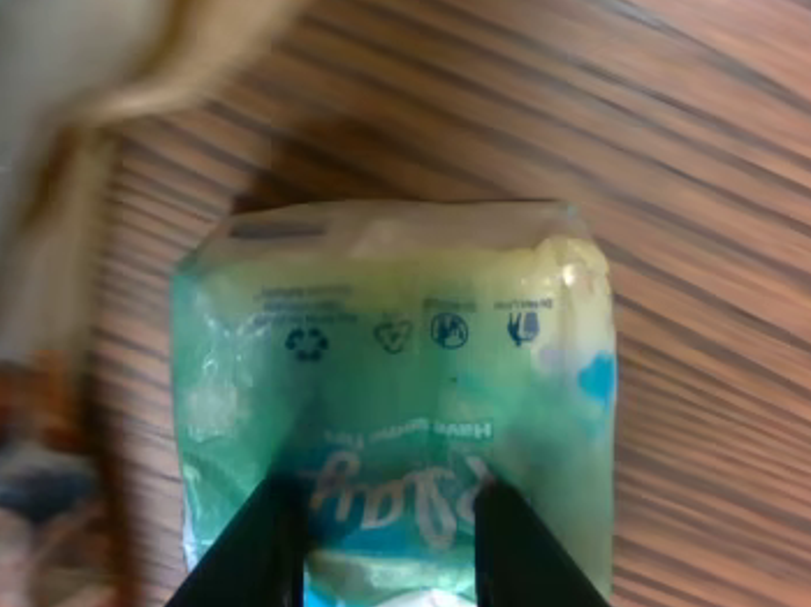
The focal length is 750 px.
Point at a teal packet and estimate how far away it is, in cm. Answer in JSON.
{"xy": [397, 327], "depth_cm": 8.9}
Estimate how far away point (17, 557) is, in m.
0.099
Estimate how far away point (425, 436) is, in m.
0.089
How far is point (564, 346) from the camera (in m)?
0.090
